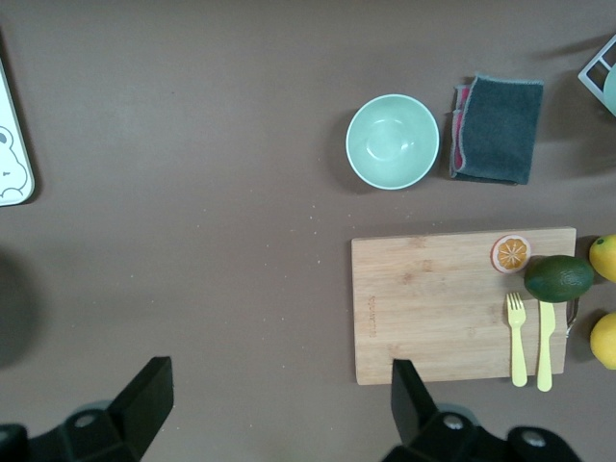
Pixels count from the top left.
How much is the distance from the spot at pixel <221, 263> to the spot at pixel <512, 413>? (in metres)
0.54 m.
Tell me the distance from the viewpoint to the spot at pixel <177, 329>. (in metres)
0.59 m.
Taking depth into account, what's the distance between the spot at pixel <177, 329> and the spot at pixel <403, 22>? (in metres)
0.56 m.
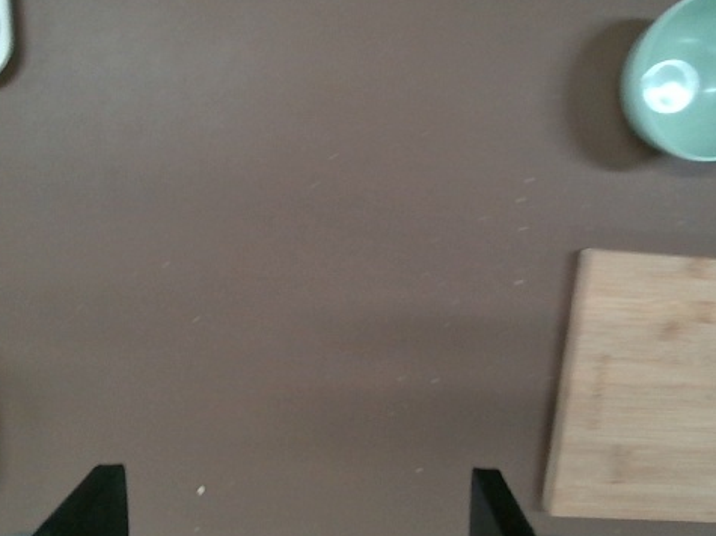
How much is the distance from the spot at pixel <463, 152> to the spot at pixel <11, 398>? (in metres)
0.42 m.
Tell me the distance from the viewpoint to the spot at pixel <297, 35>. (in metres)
0.44 m.
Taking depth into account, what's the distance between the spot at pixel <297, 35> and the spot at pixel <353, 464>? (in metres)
0.35 m.
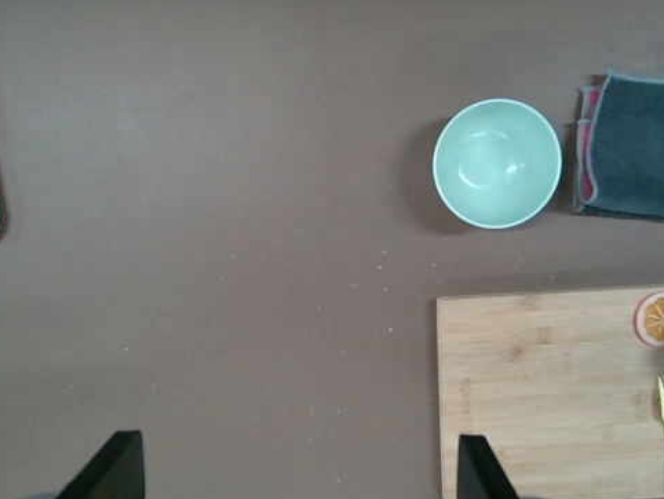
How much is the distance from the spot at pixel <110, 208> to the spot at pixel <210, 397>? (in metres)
0.23 m.
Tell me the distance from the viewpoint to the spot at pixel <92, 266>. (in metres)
0.57 m.
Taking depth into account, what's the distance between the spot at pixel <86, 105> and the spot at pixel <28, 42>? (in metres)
0.09 m.
